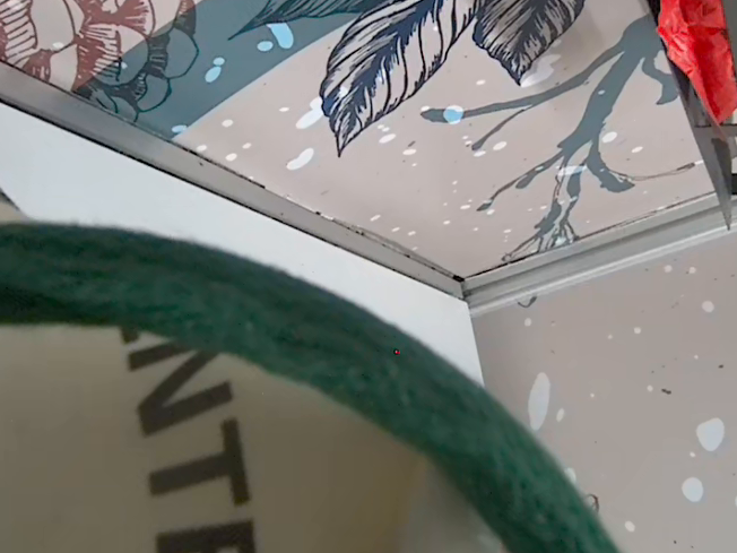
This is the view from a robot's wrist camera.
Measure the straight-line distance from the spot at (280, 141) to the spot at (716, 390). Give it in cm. 59 cm
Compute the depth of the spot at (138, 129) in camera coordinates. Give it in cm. 52 cm
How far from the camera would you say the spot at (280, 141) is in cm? 60 cm
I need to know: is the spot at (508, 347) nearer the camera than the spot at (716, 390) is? no
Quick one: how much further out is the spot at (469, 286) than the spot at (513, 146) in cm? 32 cm
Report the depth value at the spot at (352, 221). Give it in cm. 77 cm
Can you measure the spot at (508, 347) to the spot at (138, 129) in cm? 63 cm
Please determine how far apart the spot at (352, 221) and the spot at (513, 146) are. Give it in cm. 18 cm
